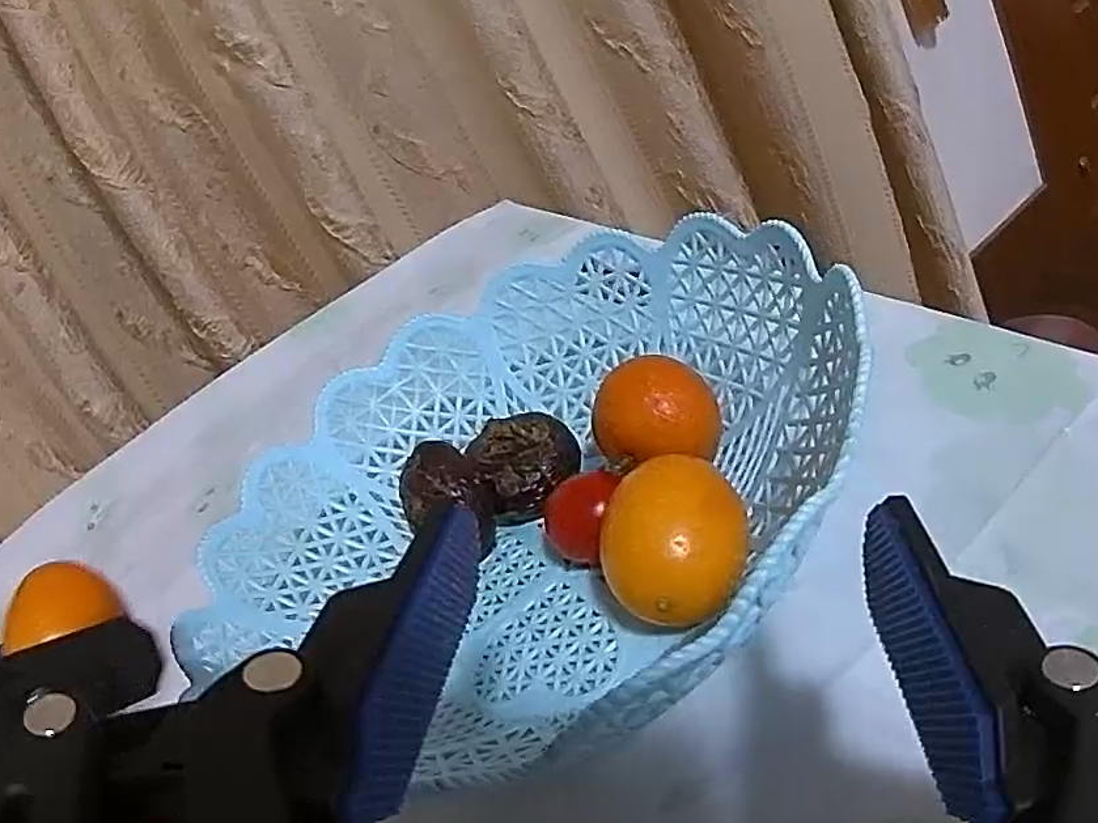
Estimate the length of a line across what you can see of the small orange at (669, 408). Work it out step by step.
Actual span ~ 3.8 cm
Edges: (593, 416), (719, 404)
Apparent span = sqrt((719 - 593)**2 + (416 - 404)**2) = 127 px
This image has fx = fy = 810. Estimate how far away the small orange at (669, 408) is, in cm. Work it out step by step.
Depth = focal length * actual span / apparent span = 810 * 3.8 / 127 = 24.2 cm
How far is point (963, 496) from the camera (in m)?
0.192
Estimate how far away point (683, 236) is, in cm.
26.9
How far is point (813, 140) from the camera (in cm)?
90.9
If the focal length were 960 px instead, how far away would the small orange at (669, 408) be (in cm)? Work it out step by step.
Depth = focal length * actual span / apparent span = 960 * 3.8 / 127 = 28.7 cm
